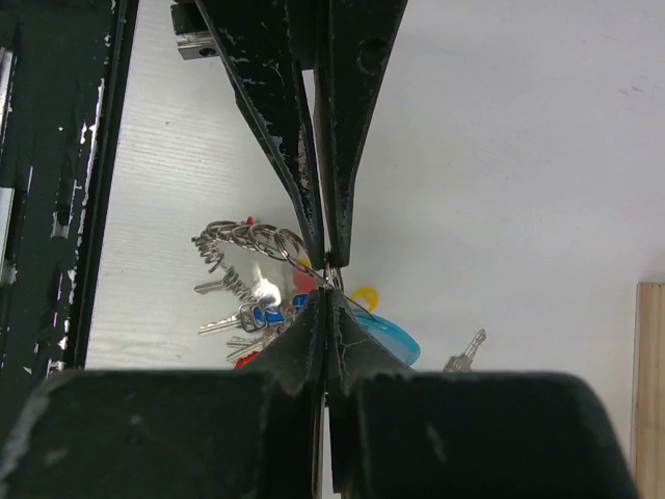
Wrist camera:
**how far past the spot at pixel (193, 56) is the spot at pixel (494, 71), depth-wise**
From the camera, the spot at pixel (494, 71) is more distant than the spot at pixel (193, 56) by 212 millimeters.

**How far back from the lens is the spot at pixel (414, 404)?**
The camera is separated from the spot at pixel (414, 404) by 33 millimeters.

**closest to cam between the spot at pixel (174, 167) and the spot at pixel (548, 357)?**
Of the spot at pixel (174, 167) and the spot at pixel (548, 357), the one in front from the camera's view is the spot at pixel (174, 167).

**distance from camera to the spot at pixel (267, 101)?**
From the lens, the spot at pixel (267, 101) is about 107 millimeters away.

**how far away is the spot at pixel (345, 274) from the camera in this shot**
The photo places the spot at pixel (345, 274) at a depth of 332 millimeters.

